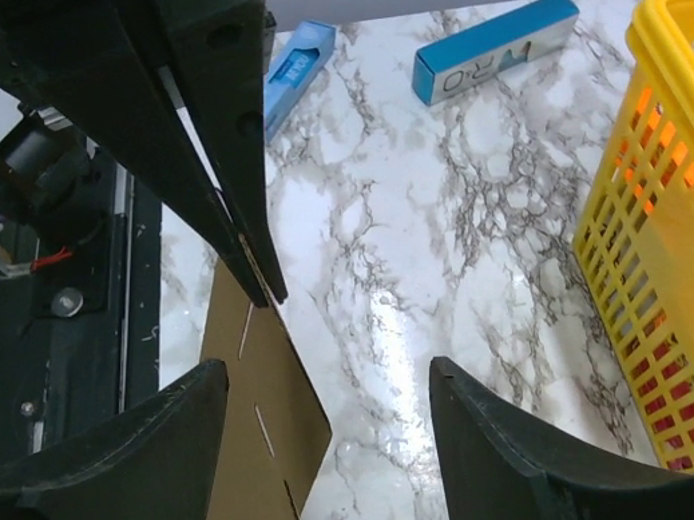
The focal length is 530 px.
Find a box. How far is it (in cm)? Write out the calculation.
Position in the image: (470, 56)
Endpoints: (412, 82), (578, 11)
Size in the image = sqrt((578 - 412)^2 + (82 - 11)^2) = 181 px
Physical size ≈ 19.5 cm
Distance from the camera = focal length * physical size / size in the image = 530 * 19.5 / 181 = 57.1 cm
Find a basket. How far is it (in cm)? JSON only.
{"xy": [671, 243], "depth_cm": 32.3}
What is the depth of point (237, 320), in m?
0.260
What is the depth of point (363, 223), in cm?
52.1
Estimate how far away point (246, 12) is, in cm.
10.8
